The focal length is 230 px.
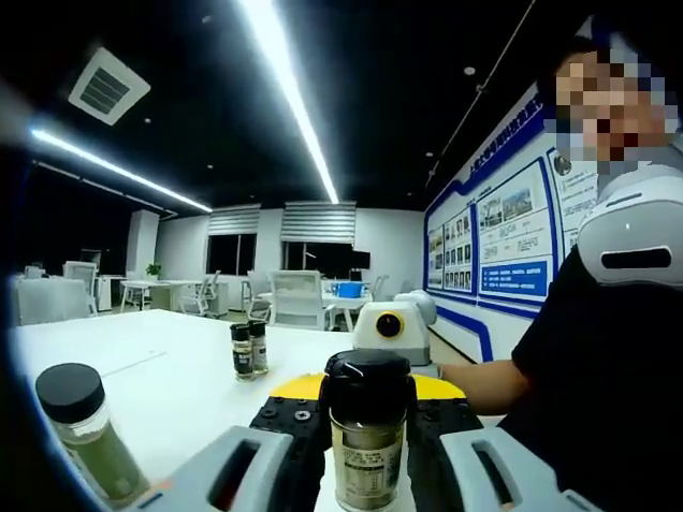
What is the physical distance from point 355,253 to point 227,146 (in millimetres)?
3022

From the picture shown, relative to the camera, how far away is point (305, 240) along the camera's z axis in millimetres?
4619

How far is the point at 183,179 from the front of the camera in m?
3.27

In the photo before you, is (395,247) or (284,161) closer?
(284,161)

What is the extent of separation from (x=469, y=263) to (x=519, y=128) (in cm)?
159.8

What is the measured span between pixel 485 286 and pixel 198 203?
5.56m

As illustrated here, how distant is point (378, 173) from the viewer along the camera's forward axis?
3532 mm

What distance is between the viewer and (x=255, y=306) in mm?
2403

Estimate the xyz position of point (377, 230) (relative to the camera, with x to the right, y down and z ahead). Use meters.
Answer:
(0.716, -0.520, 4.500)

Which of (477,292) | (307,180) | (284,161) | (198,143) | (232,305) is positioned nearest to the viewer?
(477,292)

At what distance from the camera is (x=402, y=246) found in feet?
14.39

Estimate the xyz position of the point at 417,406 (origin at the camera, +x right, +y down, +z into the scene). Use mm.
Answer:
(28, 58, 70)

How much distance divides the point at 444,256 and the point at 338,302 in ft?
6.44

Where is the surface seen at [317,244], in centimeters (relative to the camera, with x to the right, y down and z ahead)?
(-49.0, -24.0, 459.5)

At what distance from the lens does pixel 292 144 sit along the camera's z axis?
9.066ft

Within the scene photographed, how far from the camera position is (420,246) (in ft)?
14.23

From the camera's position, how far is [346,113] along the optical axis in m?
2.17

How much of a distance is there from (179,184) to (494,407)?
192.58 inches

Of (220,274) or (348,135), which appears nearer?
(348,135)

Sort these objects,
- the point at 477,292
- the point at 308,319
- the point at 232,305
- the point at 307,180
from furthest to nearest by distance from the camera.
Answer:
the point at 232,305 → the point at 307,180 → the point at 477,292 → the point at 308,319

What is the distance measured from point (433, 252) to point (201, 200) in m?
4.94

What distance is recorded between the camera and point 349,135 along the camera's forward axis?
2.59 meters

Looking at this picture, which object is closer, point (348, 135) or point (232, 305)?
point (348, 135)
